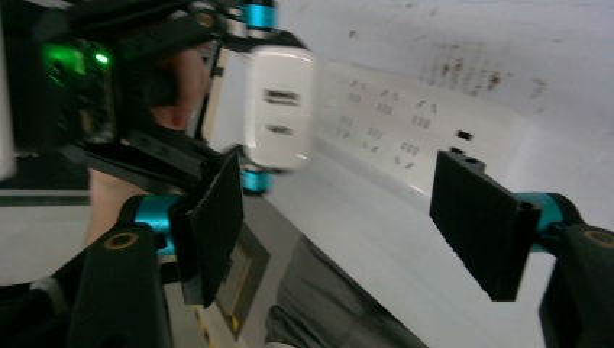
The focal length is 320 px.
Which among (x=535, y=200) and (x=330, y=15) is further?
(x=330, y=15)

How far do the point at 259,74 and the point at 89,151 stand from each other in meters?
0.10

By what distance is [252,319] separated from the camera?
57.70 inches

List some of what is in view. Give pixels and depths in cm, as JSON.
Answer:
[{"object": "adapter", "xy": [280, 109], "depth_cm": 13.1}, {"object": "power strip", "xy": [411, 138], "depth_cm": 28.2}]

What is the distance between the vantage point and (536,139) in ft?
0.78

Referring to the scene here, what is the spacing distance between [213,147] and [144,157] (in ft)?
1.53

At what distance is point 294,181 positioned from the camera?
17.24 inches

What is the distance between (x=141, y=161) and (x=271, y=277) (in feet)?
4.24

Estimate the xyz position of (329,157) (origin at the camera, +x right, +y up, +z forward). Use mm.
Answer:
(29, 20, 394)

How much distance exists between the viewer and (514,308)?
24.0cm

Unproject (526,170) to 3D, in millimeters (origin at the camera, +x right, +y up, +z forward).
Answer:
(169, 2, 240)

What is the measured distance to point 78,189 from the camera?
2125mm

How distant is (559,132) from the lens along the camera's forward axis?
22.7 cm

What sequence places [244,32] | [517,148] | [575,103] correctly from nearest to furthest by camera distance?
[244,32] < [575,103] < [517,148]

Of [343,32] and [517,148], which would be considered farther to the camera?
[343,32]

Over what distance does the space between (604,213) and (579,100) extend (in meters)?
0.08

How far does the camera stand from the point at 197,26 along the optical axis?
5.66 inches

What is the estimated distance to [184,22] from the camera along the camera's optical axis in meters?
0.14
